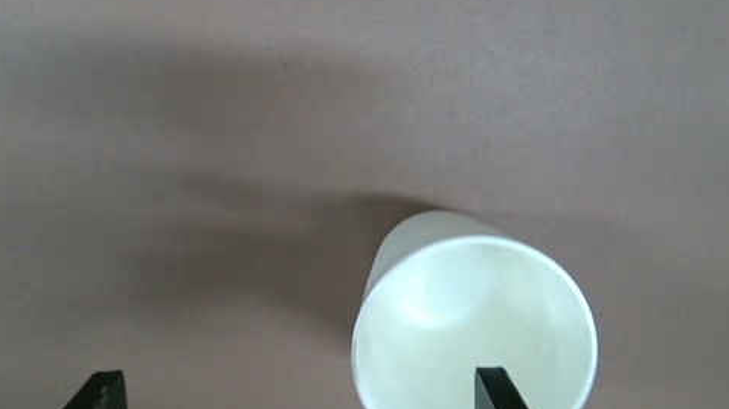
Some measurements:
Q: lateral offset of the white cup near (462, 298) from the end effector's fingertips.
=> It comes to 6.5 cm right.
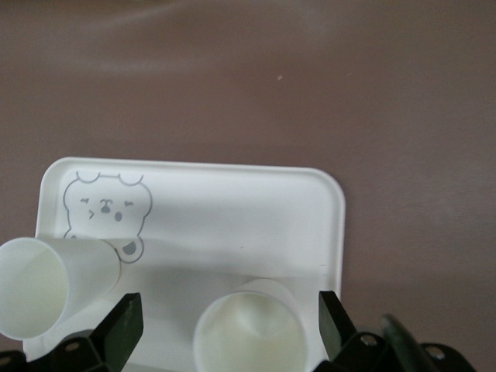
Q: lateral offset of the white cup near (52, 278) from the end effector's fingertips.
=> It comes to 16.9 cm left.
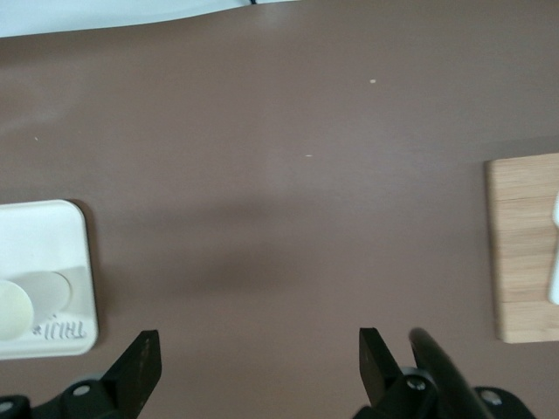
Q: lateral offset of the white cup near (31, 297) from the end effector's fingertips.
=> It comes to 29.5 cm left.
